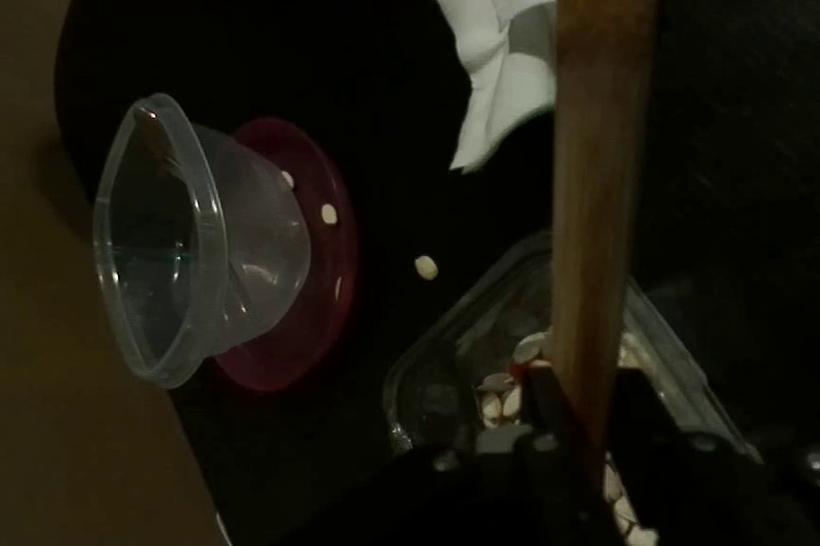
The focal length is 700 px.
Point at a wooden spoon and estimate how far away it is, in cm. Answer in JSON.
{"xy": [594, 219], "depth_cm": 13.1}
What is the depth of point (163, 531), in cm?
53.7
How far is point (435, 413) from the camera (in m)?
0.335
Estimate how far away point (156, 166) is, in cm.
47.6
